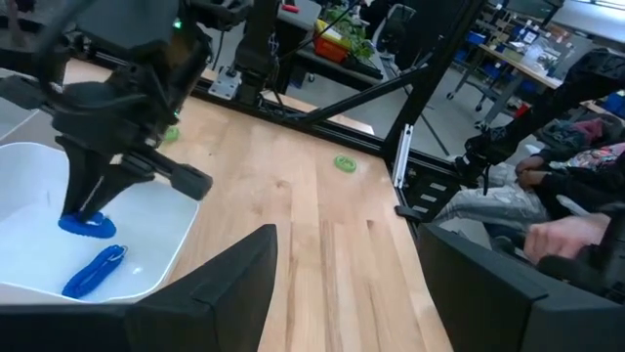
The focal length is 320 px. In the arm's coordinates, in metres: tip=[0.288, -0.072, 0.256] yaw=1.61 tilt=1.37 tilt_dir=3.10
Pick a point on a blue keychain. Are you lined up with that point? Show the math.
Blue keychain: pixel (92, 275)
Going straight down, the gripper lands: below the picture
Gap right in the picture: about -0.148 m
Gap up in the picture: about 0.125 m
Picture right, in the arm's axes = (cos(yaw), sin(yaw)) = (cos(1.61), sin(1.61)) = (-0.039, 0.999)
Picture up, in the arm's axes = (-sin(yaw), cos(yaw)) = (-0.999, -0.039)
Move = gap right * picture right + gap up * picture up = -0.148 * (-0.039, 0.999) + 0.125 * (-0.999, -0.039) = (-0.119, -0.153) m
New position = tip + move = (0.288, -0.072) + (-0.119, -0.153) = (0.169, -0.225) m
Length of the move = sqrt((-0.119)^2 + (-0.153)^2) = 0.194 m
Lined up (within 0.02 m)? 0.194 >= 0.02, so no
